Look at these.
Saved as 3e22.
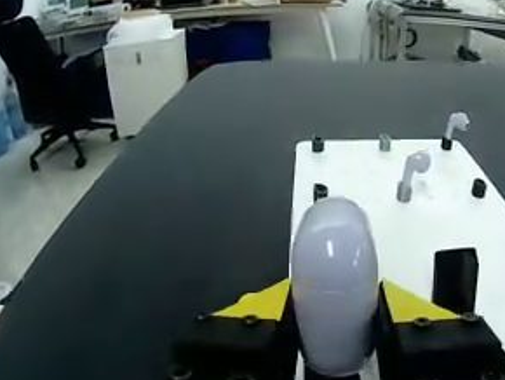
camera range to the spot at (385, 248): 21.0 centimetres
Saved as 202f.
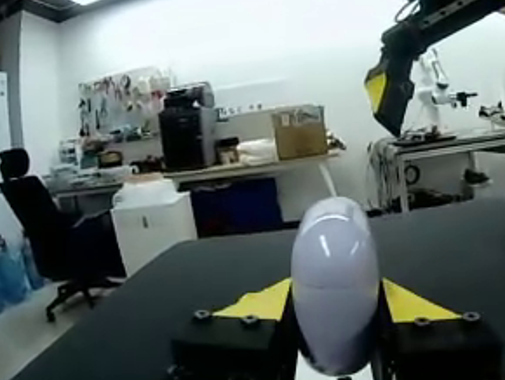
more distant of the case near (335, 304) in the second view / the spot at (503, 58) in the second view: the spot at (503, 58) in the second view
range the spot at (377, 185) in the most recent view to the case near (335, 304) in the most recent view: 298.3 centimetres
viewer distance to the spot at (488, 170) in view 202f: 257.9 centimetres
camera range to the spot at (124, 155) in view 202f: 341.1 centimetres
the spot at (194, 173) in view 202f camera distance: 272.6 centimetres
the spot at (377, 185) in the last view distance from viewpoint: 289.8 centimetres
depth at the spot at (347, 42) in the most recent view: 285.5 centimetres
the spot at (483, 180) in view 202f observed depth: 257.1 centimetres
